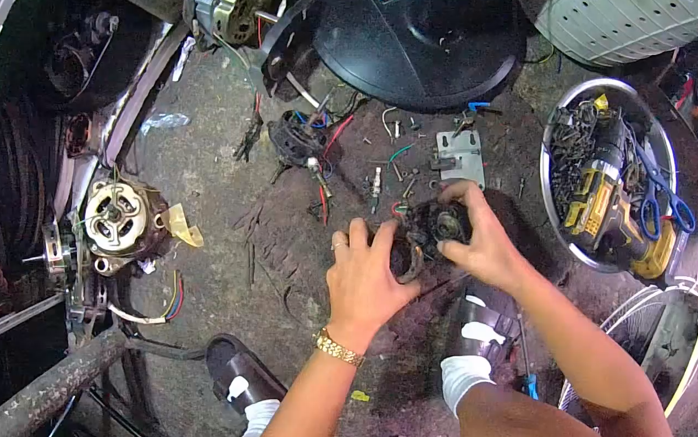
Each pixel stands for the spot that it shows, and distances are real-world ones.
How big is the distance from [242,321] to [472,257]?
42.1 centimetres

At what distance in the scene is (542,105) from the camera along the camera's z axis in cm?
47.1

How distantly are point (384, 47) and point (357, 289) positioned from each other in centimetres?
32.2

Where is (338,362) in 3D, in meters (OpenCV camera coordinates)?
(-0.012, 0.149, 0.332)

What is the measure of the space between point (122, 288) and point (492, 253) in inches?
26.57

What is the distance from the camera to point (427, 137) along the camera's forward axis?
0.491m

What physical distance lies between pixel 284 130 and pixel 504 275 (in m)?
0.323

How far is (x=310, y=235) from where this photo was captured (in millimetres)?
533

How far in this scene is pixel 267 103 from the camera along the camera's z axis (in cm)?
51.5

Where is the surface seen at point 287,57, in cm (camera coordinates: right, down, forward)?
(-10.0, -25.9, 49.7)

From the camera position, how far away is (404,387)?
56.2 cm

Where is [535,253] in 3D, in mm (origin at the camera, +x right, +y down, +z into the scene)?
(310, 55, 505)

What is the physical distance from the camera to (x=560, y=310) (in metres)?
0.291

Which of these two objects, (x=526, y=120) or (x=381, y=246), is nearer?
(x=381, y=246)

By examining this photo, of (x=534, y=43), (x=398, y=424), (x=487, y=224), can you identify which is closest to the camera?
(x=487, y=224)

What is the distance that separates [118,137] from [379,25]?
0.471 metres

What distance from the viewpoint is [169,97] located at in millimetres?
523

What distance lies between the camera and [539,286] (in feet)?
1.020

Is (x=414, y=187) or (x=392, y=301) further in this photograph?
(x=414, y=187)

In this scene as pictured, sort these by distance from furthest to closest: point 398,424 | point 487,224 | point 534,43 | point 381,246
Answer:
point 398,424, point 534,43, point 381,246, point 487,224

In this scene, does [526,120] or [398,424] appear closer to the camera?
[526,120]

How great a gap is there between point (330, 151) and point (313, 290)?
0.223 meters

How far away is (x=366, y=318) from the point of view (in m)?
0.362
